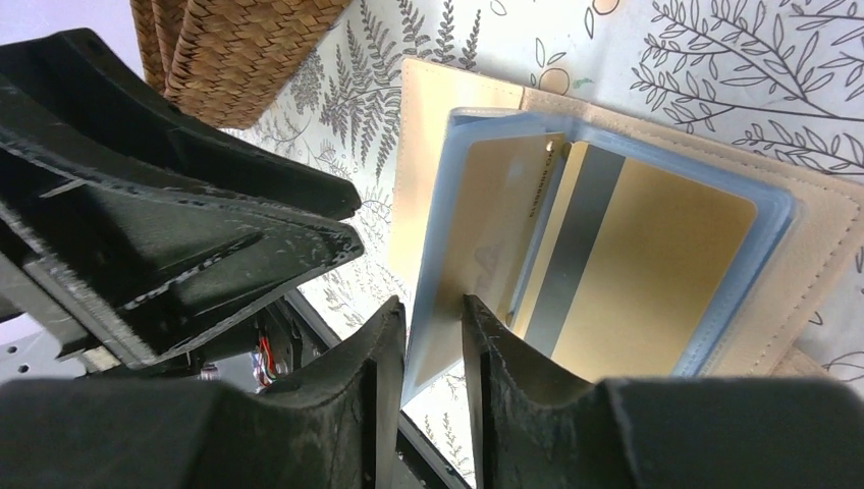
Operator: To end up at the tan card holder @ [817, 247], does the brown woven basket @ [226, 48] have to move farther from the camera or closer to it?
Robot: Closer.
Operator: Toward which side of the image, left or right, must the brown woven basket @ [226, 48] move to be horizontally centred?
Robot: Right.
Operator: Direction check: does moving the tan card holder @ [817, 247] to the brown woven basket @ [226, 48] mean going left or right in the image?
Robot: Left.
Operator: To be placed on the tan card holder @ [817, 247], does the brown woven basket @ [226, 48] have to go down or up in the frame?
Robot: Down.
